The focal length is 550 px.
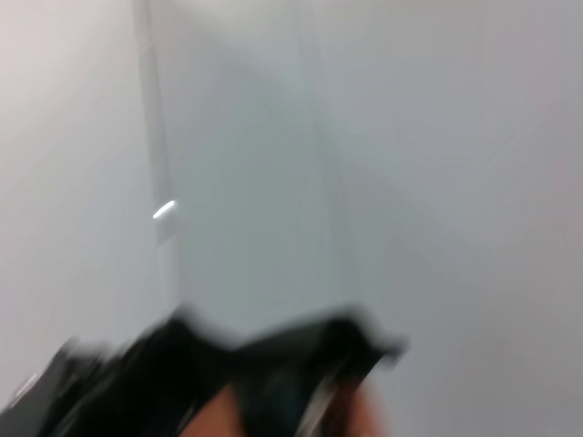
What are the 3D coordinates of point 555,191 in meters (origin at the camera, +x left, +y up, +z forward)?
(-0.211, 0.023, 0.456)

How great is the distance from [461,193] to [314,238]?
0.159 metres

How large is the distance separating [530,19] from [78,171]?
21.73 inches

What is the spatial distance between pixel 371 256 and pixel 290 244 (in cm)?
9.8

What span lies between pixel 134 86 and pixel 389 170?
1.252 ft

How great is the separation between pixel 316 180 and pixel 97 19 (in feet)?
1.340

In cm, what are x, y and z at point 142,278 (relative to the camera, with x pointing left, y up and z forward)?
(19.3, -7.3, 69.1)

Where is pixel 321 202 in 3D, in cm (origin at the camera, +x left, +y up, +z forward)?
(-2.5, 1.8, 58.1)

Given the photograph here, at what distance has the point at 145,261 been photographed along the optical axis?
0.695 meters

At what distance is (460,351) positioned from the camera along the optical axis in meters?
0.480

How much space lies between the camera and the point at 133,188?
711 millimetres

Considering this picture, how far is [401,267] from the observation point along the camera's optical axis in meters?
0.522

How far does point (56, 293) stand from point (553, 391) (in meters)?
0.564

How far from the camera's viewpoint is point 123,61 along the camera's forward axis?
741mm

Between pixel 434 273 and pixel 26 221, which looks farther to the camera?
pixel 26 221

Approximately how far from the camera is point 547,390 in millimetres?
439

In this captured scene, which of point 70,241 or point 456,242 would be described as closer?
point 456,242

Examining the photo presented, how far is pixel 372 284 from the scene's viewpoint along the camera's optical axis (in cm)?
53.6

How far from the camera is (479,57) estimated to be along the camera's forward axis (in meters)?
0.507

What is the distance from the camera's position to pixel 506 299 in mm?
465

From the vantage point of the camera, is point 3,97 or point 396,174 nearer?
point 396,174
